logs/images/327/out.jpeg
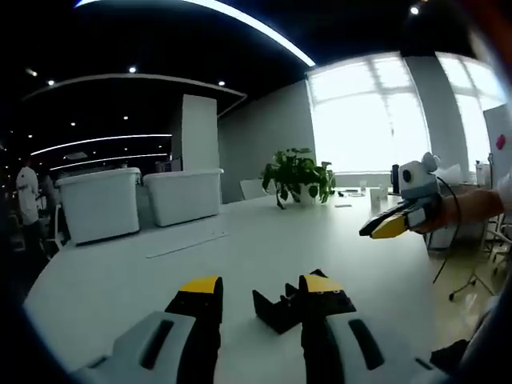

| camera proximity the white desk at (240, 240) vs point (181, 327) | point (181, 327) |
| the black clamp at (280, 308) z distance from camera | 161 mm |
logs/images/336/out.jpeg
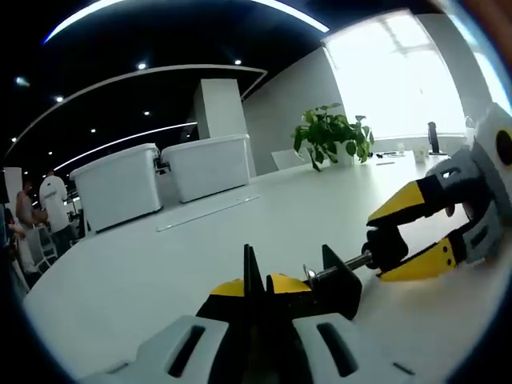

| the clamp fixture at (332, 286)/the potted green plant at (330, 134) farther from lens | the potted green plant |
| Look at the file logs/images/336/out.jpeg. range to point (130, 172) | 499 mm |
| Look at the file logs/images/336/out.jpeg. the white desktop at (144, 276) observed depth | 162 mm |
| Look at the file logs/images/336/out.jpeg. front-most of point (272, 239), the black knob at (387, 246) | the black knob at (387, 246) |
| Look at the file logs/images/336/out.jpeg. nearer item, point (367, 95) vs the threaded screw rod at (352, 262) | the threaded screw rod at (352, 262) |
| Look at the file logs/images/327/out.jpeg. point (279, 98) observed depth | 2706 mm |
